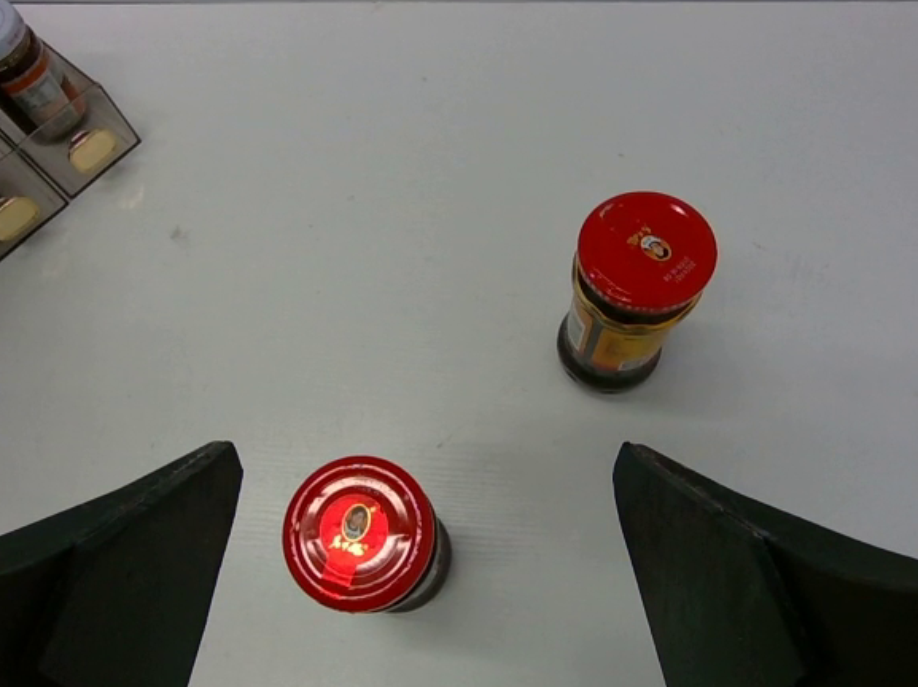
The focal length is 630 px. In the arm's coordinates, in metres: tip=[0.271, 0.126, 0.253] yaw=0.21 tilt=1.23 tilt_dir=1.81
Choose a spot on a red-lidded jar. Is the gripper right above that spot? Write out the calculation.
Red-lidded jar: pixel (366, 541)
Where the gripper would land: (471, 554)
Error right in the image ~ -0.038 m
Error up in the image ~ -0.006 m (measured parallel to the ground, though from here the point appears above the landing spot)
Image right, in the arm's axes = (cos(yaw), sin(yaw)) = (cos(0.21), sin(0.21)) = (0.978, 0.208)
Image up, in the arm's axes = (-sin(yaw), cos(yaw)) = (-0.208, 0.978)
Move = error right * image right + error up * image up = -0.038 * (0.978, 0.208) + (-0.006) * (-0.208, 0.978) = (-0.036, -0.014) m
Target = tip + move = (0.271, 0.126) + (-0.036, -0.014) = (0.235, 0.112) m
Distance to move = sqrt((-0.036)**2 + (-0.014)**2) = 0.039 m
Lined up (within 0.02 m)? 0.039 >= 0.02, so no
